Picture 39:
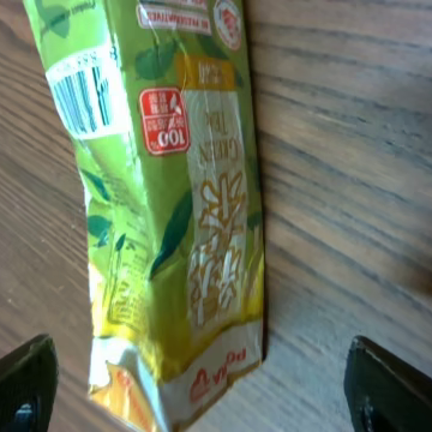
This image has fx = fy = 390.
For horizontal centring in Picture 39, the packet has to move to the right.
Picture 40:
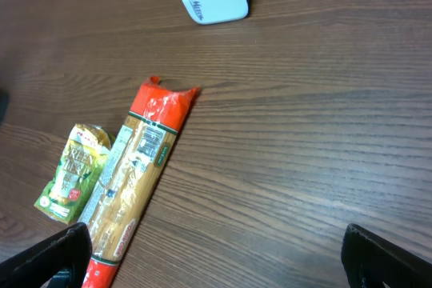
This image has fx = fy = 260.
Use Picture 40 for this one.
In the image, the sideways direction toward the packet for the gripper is left.
